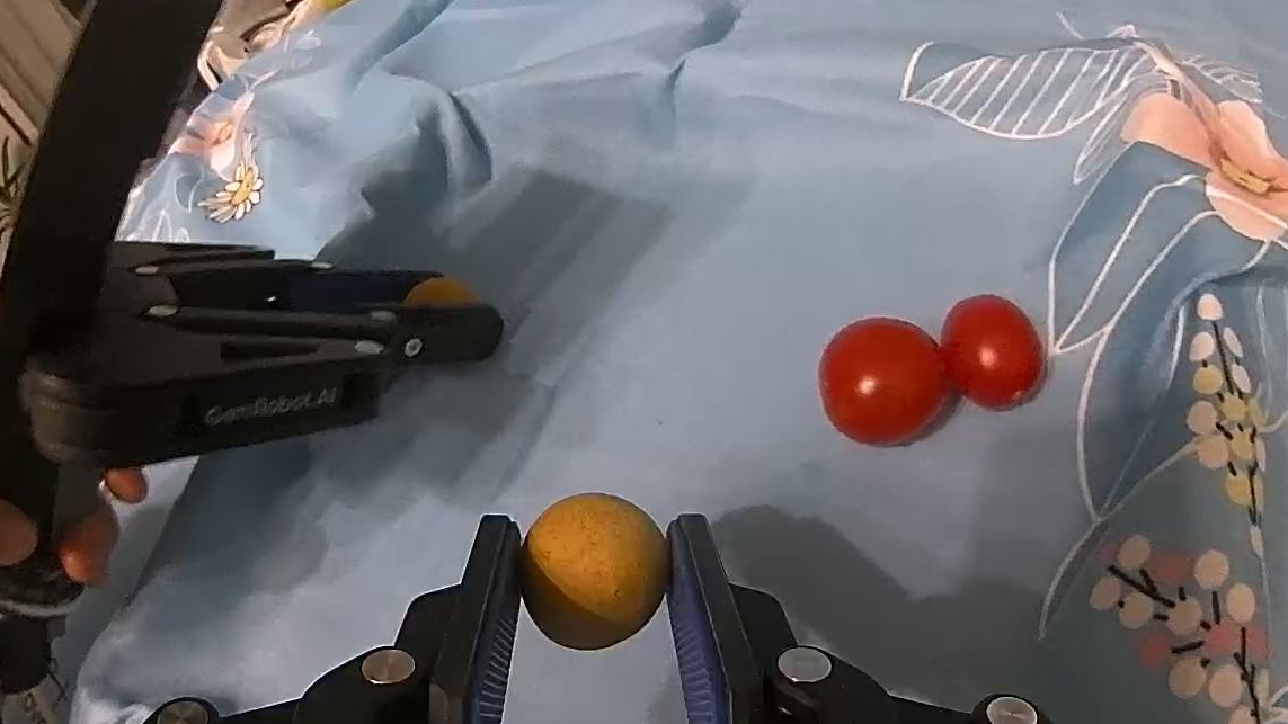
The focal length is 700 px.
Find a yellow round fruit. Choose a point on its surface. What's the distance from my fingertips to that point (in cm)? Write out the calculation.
Where the fingertips would meet: at (600, 548), depth ≈ 12.9 cm
Yellow round fruit: at (594, 553), depth ≈ 10.6 cm
Forward = object depth - fingertip depth = 10.6 - 12.9 = -2.3 cm
Right of the fingertips ≈ -0.1 cm
Down from the fingertips ≈ -0.6 cm
Total distance = √(forward² + right² + down²) = √((-2.3)² + (-0.1)² + (-0.6)²) = 2.4 cm
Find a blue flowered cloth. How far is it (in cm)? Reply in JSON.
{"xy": [769, 61], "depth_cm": 22.5}
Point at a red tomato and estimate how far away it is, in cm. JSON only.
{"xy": [881, 375], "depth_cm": 14.8}
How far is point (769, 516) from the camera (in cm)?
16.2
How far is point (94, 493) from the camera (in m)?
0.144
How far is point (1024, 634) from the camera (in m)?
0.120
